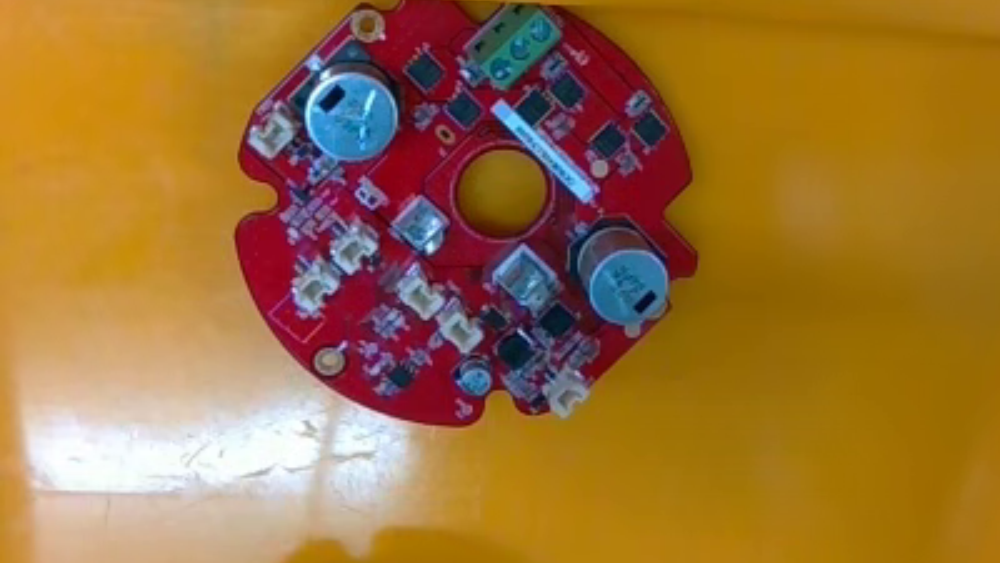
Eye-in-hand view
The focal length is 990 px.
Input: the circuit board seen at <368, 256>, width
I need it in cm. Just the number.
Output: 8.0
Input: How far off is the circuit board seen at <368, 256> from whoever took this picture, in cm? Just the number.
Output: 19.7
